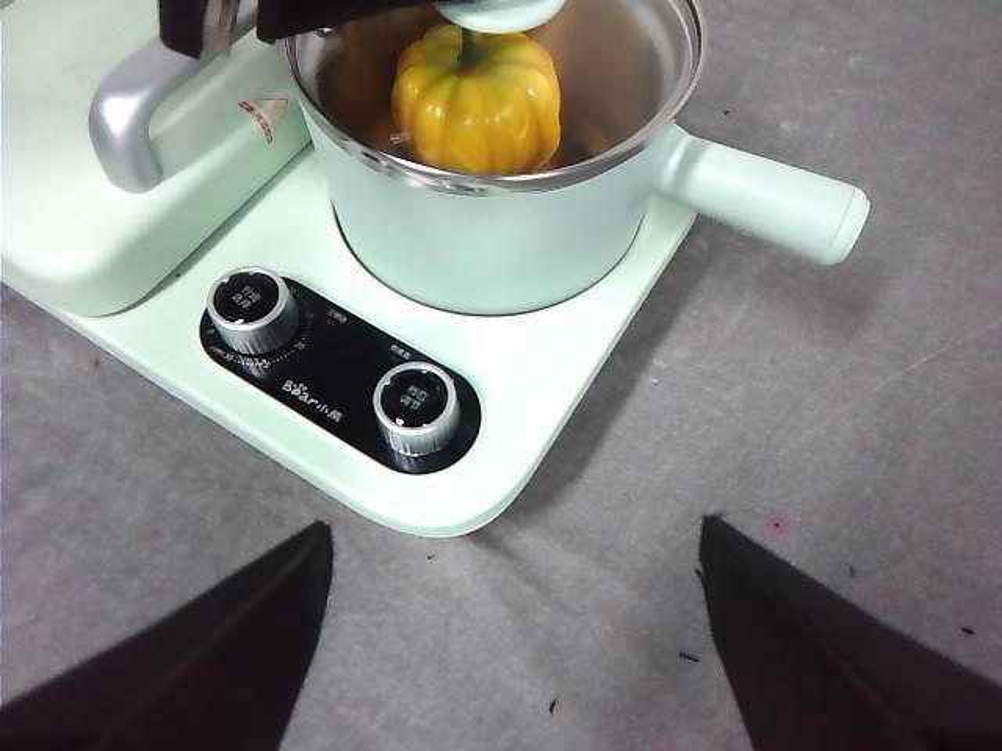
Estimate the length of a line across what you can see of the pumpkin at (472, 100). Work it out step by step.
Real size ≈ 7.8 cm
Opposite edges: (392, 100), (561, 100)
Size in pixels = 561 - 392 = 169 px
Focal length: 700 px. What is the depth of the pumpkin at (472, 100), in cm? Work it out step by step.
Distance from the camera = focal length × real size / size in pixels = 700 × 7.8 / 169 = 32.3 cm
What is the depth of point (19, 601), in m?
0.31
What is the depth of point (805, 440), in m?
0.36
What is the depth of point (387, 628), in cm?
30.8
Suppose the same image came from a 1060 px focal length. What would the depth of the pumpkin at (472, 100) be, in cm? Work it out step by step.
Distance from the camera = focal length × real size / size in pixels = 1060 × 7.8 / 169 = 48.9 cm
